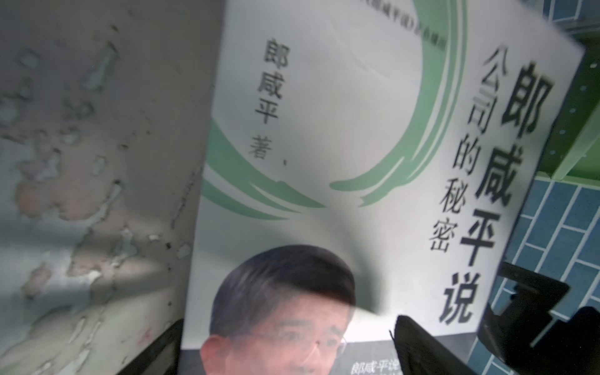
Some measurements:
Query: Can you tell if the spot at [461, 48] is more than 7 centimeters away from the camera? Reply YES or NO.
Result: YES
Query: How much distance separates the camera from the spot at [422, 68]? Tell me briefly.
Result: The range from the camera to the spot at [422, 68] is 8.7 centimeters.
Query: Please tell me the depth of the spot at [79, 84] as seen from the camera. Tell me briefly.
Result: The spot at [79, 84] lies at roughly 7.2 centimeters from the camera.
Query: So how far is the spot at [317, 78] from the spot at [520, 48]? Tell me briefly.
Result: From the spot at [317, 78] to the spot at [520, 48] it is 10.4 centimeters.
